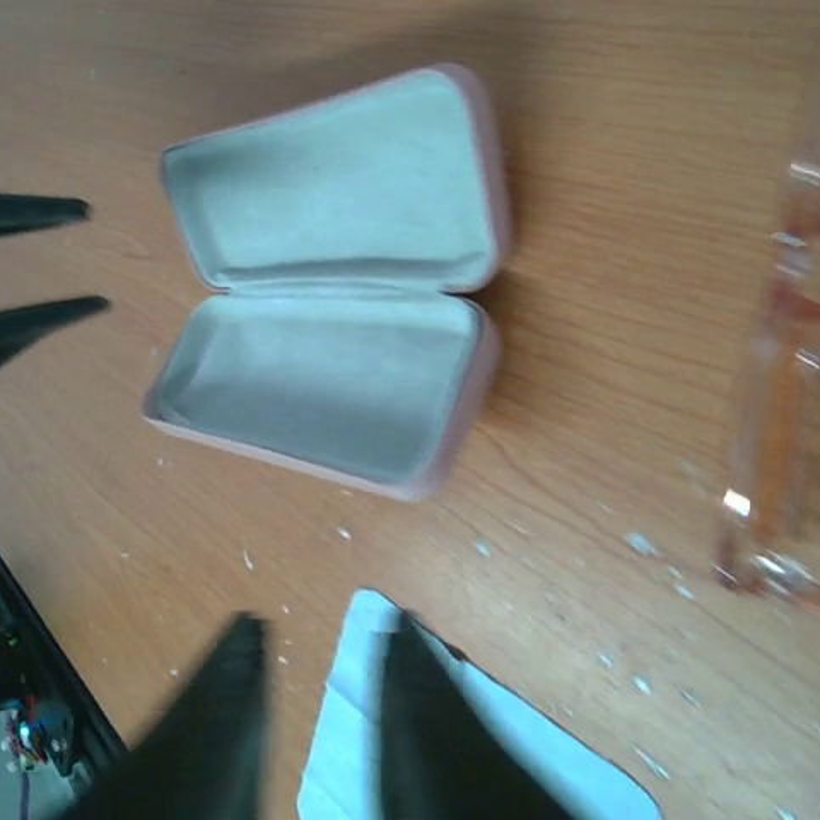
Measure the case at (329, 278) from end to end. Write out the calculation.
Physical span: about 13.1 cm
Opposite edges: (316, 476), (343, 94)
Span in the image = sqrt((343 - 316)^2 + (476 - 94)^2) = 383 px
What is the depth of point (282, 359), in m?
0.280
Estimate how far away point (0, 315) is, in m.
0.221
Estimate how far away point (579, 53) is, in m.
0.200
